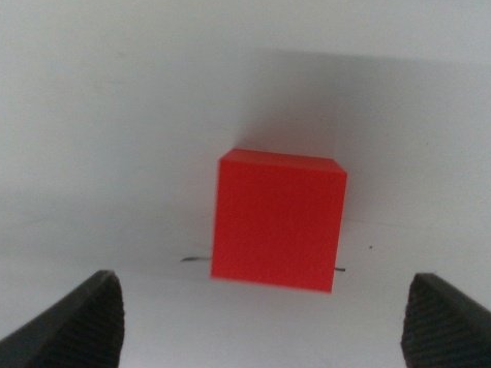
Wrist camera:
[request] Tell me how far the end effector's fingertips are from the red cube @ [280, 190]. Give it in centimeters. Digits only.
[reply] 6.0
